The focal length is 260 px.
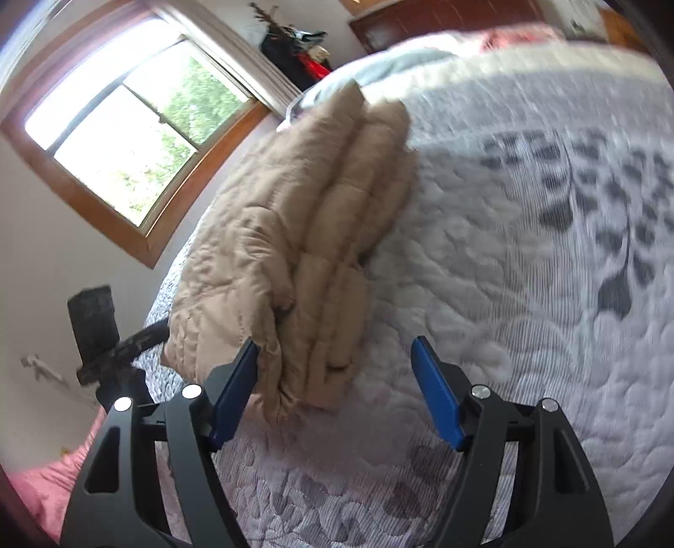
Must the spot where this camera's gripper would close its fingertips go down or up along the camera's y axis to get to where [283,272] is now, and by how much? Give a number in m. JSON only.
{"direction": "up", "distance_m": 0.038}

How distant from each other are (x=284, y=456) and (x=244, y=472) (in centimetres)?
5.1

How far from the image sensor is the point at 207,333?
0.152 m

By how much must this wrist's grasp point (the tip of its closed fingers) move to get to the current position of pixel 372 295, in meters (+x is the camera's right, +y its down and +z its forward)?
(0.022, -0.023, 0.044)

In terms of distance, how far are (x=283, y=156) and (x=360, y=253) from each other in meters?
0.098

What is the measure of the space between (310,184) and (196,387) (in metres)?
0.140

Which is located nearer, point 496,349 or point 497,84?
point 496,349

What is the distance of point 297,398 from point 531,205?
18.7 centimetres

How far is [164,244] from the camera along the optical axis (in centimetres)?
128.2

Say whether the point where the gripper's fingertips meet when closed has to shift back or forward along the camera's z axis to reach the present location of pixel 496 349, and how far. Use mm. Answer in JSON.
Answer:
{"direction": "back", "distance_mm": 23}

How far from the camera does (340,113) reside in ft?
0.606

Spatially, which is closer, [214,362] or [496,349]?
[496,349]

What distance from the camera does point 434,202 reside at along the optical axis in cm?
18.0

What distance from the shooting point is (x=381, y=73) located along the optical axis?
63.5cm

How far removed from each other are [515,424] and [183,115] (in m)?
2.112

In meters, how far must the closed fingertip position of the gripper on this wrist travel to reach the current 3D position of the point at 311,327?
0.026

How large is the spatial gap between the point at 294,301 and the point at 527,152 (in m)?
0.205

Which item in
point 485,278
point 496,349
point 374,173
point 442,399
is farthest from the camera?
point 374,173

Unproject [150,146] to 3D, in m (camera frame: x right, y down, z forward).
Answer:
(-1.233, -0.847, 1.202)

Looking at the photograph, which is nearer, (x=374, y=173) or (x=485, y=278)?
(x=485, y=278)

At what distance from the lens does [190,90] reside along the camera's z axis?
4.404 ft

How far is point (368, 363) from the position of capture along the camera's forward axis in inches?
5.81

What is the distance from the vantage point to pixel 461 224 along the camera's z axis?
0.513 ft

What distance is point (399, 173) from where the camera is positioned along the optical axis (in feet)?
0.678

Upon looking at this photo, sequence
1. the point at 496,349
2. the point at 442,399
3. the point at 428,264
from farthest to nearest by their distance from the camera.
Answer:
the point at 428,264
the point at 496,349
the point at 442,399

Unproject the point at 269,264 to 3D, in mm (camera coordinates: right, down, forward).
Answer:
(-39, -6, 143)

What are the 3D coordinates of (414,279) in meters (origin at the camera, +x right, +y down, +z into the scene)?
(0.048, 0.002, 0.159)
